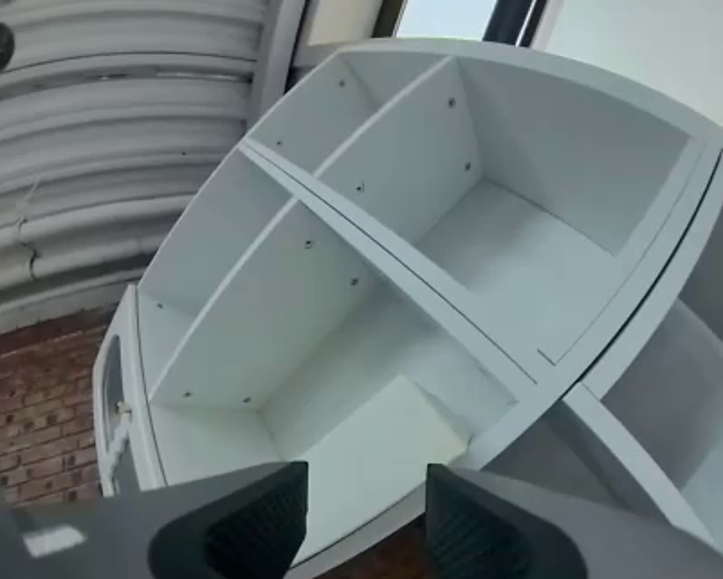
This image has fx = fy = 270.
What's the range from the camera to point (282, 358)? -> 46.7 centimeters
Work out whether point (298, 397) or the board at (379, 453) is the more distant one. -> Point (298, 397)
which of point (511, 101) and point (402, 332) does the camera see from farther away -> Point (402, 332)
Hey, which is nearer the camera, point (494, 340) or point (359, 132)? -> Point (494, 340)
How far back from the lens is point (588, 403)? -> 11.9 centimeters
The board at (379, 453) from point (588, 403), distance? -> 12.6 centimeters
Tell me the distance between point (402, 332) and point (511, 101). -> 36.9 centimeters
